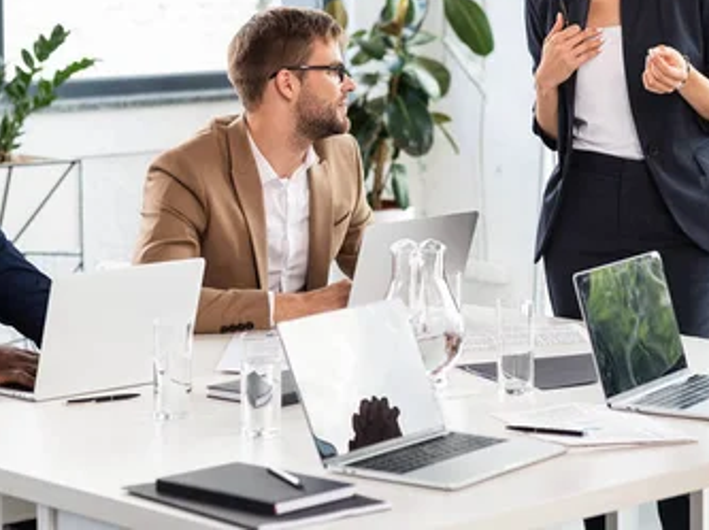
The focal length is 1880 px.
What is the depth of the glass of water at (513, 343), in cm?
293.9
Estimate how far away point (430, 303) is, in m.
2.879
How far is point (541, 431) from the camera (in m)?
2.643
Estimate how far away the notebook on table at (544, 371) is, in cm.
311.9
